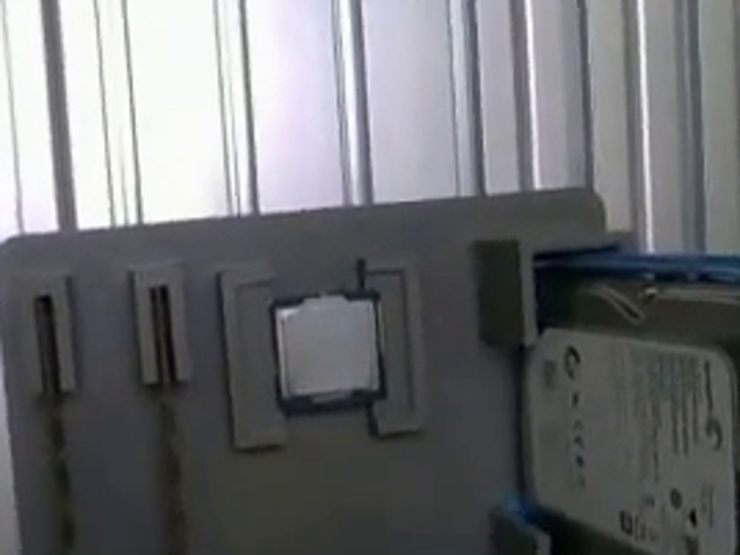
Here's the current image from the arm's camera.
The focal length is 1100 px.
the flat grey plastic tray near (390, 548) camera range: 37 centimetres
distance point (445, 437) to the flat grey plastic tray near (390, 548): 4 centimetres
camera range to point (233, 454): 36 centimetres
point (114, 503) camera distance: 35 centimetres
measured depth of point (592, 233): 39 centimetres
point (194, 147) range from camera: 36 centimetres
